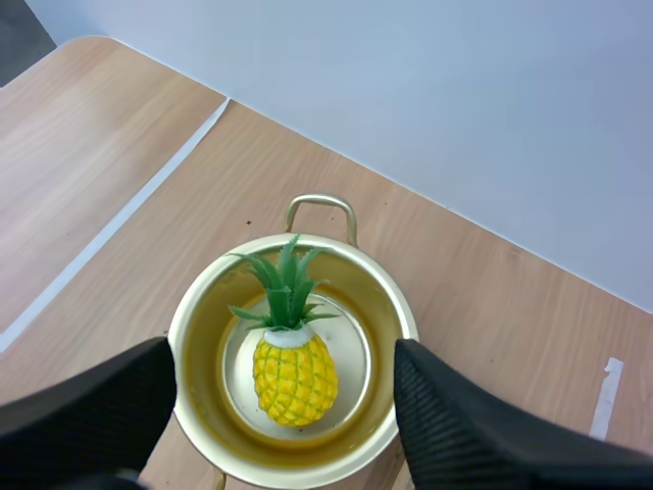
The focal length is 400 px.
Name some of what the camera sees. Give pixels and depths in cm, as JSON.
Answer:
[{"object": "little yellow toy pineapple", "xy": [294, 379], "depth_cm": 26.0}]

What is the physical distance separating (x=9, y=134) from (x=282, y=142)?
0.921 feet

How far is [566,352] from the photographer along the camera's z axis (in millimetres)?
337

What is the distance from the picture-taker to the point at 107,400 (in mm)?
83

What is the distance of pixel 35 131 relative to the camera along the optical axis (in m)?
0.408

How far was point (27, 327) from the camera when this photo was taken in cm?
32.4

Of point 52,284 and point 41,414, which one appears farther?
point 52,284

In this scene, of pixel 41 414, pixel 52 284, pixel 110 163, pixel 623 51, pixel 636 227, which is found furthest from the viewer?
pixel 110 163

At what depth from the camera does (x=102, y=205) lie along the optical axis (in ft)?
1.232

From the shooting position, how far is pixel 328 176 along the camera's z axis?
0.403m

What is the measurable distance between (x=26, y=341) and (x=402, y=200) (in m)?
0.352

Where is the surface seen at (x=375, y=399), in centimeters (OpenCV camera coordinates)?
(3.4, 11.0, 28.7)

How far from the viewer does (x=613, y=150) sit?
25.2 centimetres

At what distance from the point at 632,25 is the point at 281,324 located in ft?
0.830

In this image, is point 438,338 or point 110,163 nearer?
point 438,338

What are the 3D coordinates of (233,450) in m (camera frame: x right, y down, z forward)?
(-0.057, 0.120, 0.233)

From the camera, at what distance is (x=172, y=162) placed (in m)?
0.400

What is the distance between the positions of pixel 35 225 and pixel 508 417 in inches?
16.80
